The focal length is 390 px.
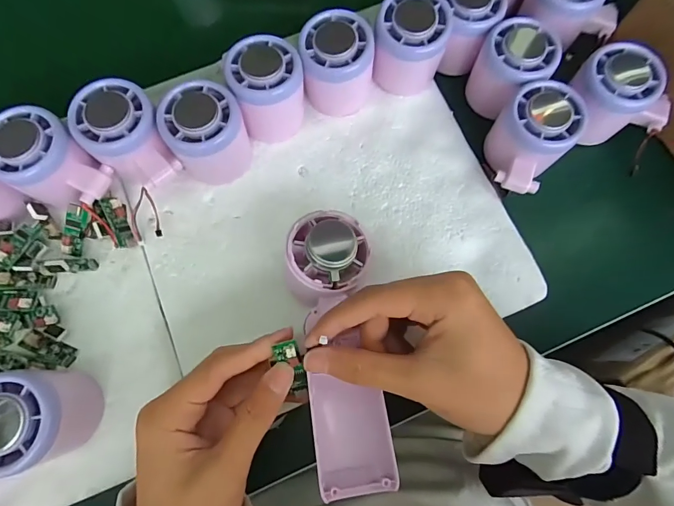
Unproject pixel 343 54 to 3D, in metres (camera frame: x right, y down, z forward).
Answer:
(0.004, -0.142, 0.284)

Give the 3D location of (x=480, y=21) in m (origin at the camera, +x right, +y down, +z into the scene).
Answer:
(0.110, -0.177, 0.306)

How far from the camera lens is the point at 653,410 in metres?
0.220

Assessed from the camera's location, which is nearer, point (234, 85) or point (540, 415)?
point (540, 415)

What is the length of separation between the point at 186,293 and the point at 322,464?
15.6 centimetres

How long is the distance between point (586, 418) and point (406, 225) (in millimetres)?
166

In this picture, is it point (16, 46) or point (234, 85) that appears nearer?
point (234, 85)

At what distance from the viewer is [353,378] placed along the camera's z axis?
0.689 ft

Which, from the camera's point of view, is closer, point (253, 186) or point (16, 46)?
point (253, 186)

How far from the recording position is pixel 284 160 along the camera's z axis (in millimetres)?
317

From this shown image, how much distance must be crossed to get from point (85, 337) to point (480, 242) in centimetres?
29.9

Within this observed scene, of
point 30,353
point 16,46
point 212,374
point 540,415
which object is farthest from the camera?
point 16,46

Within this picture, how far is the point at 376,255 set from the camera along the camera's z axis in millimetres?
296

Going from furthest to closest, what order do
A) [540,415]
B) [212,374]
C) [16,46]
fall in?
1. [16,46]
2. [212,374]
3. [540,415]

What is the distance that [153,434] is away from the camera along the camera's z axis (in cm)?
20.8

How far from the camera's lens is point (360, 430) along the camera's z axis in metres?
0.220

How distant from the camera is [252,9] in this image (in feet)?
1.463

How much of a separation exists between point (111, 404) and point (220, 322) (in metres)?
0.091

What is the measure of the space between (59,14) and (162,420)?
79.9 cm

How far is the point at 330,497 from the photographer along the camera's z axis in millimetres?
202

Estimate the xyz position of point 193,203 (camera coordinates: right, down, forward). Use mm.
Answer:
(-113, -39, 306)

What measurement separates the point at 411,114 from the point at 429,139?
2.7 centimetres

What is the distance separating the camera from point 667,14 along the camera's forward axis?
29.1 centimetres
